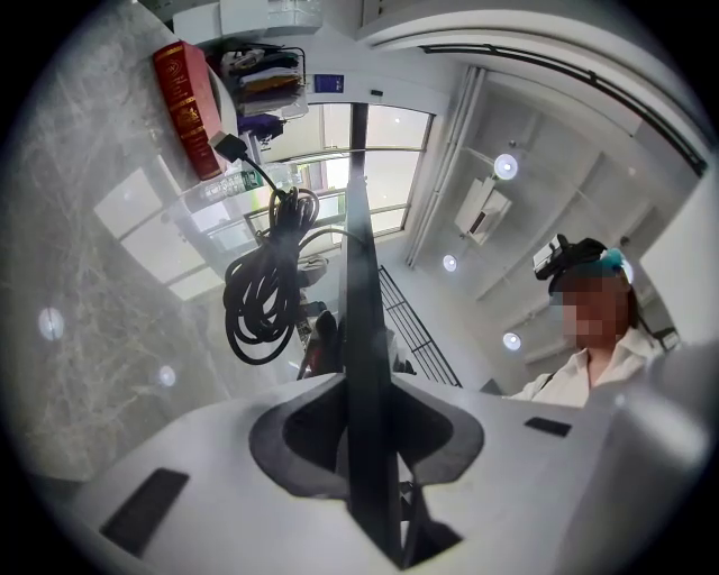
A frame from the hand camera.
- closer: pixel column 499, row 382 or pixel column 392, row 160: Pixel column 392, row 160
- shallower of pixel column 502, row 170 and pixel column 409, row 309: Pixel column 502, row 170
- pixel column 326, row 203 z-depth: 3.67 meters
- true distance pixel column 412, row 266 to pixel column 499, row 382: 5.19 meters
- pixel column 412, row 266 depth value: 6.41 meters
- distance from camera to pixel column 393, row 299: 5.59 meters
